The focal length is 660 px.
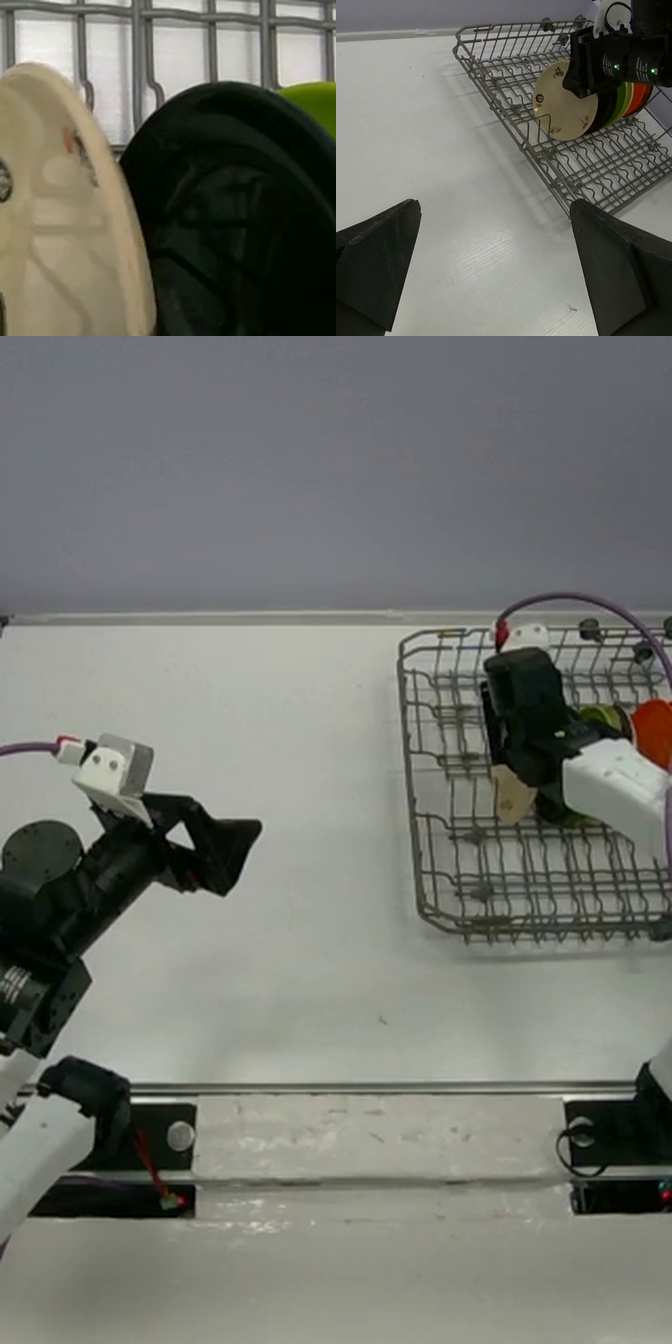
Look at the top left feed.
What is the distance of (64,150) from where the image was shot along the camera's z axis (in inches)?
6.31

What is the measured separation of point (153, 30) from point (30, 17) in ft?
0.169

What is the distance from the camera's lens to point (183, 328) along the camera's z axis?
0.116 m

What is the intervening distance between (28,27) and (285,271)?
0.149 m

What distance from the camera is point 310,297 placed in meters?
0.160

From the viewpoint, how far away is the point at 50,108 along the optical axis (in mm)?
162

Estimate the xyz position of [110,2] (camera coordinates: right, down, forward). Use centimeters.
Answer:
(-2.4, -6.7, 27.3)

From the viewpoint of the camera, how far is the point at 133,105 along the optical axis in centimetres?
27.0

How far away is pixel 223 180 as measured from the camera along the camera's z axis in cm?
18.8

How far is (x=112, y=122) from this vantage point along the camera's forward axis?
267mm

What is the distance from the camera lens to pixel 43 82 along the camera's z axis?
0.537 ft

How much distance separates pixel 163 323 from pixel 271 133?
0.220 feet

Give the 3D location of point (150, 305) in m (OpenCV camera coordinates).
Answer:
(-0.003, 0.026, 0.124)

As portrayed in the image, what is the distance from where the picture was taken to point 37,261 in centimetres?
17.1

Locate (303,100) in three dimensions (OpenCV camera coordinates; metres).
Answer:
(0.041, -0.020, 0.206)

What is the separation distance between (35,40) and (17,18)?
0.036 feet
